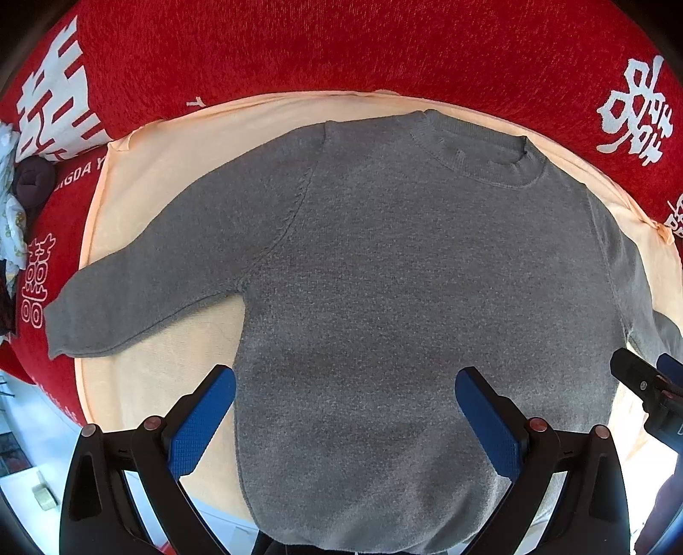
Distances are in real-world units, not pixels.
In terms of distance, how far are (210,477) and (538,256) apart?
370 millimetres

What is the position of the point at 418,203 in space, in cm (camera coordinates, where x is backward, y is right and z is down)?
(-21.2, 6.6, -7.4)

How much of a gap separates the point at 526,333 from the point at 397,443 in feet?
0.448

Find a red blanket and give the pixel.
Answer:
(299, 47)

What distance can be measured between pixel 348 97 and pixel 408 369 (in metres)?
0.296

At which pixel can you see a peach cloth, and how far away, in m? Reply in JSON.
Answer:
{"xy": [171, 141], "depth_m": 0.262}

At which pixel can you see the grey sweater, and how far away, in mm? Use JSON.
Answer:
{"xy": [384, 273], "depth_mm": 194}

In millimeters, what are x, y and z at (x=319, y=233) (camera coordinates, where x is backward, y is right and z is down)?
(-202, -18, -44)

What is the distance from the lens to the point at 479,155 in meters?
0.221

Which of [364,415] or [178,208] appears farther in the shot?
[178,208]

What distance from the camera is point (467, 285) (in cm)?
19.0

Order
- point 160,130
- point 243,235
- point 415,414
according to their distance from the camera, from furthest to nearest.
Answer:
point 160,130 > point 243,235 > point 415,414

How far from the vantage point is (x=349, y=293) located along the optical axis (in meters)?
0.190

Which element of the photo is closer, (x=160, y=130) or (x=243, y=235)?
(x=243, y=235)

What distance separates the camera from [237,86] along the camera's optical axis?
0.226 metres

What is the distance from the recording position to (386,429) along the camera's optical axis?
16.8cm

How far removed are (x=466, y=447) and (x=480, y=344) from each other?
0.083 meters

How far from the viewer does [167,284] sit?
0.213 meters

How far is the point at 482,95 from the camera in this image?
196 millimetres

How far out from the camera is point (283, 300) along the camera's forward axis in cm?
19.6
